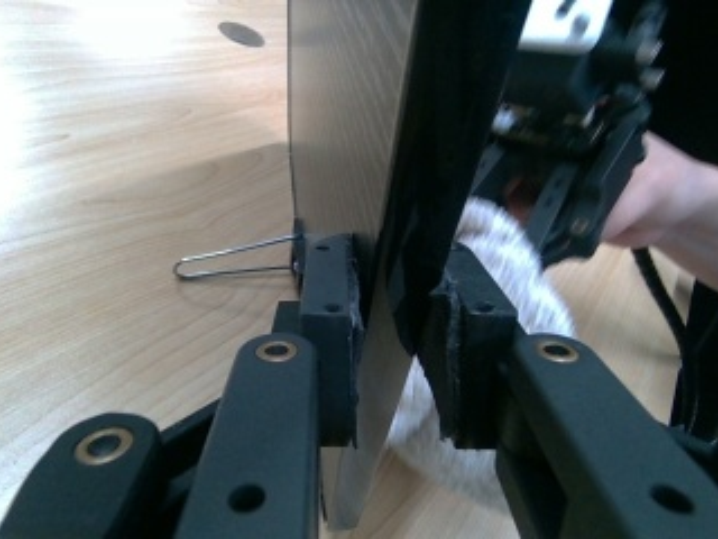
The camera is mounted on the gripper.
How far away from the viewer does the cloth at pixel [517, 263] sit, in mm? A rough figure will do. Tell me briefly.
Around 163mm.
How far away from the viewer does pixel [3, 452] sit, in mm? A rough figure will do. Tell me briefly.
Around 174mm.
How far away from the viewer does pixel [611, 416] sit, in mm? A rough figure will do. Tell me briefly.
Around 61mm.
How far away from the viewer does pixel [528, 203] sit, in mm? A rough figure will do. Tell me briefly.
Around 224mm.
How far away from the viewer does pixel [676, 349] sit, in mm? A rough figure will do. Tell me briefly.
Around 436mm.
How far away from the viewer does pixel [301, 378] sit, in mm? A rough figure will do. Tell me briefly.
Around 67mm.
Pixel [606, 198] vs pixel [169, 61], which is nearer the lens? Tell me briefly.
Pixel [606, 198] is the nearer one.
